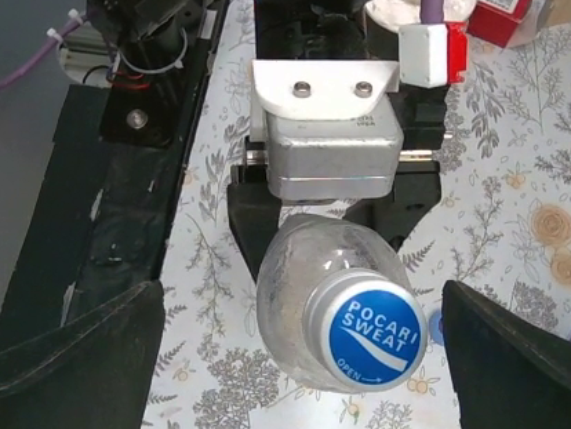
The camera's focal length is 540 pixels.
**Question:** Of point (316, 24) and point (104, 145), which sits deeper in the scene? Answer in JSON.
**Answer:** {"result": "point (104, 145)"}

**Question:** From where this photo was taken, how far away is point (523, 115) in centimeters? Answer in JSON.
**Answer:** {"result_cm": 51.3}

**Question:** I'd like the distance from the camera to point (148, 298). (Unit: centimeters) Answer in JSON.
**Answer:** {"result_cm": 13.6}

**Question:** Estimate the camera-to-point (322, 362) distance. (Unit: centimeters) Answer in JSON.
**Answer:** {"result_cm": 14.0}

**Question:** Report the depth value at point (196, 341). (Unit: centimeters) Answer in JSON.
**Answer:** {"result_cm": 44.9}

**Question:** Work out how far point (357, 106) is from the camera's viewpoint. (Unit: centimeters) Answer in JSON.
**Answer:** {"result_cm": 16.9}

